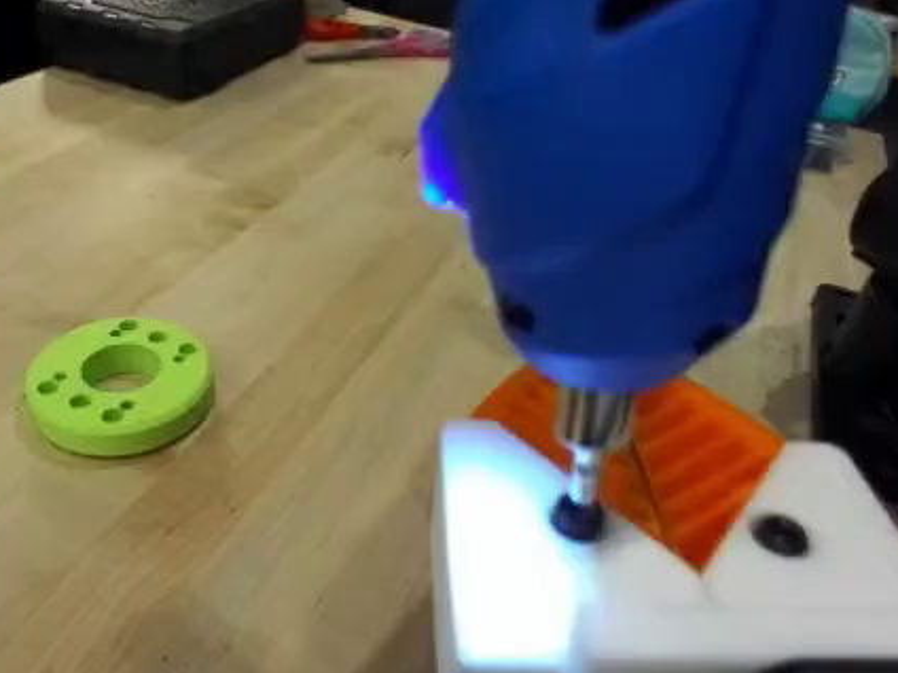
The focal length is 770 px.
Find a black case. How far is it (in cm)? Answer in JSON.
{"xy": [166, 34], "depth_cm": 67.2}
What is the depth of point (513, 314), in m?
0.13
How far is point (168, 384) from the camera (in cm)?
38.0
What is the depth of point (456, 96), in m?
0.12
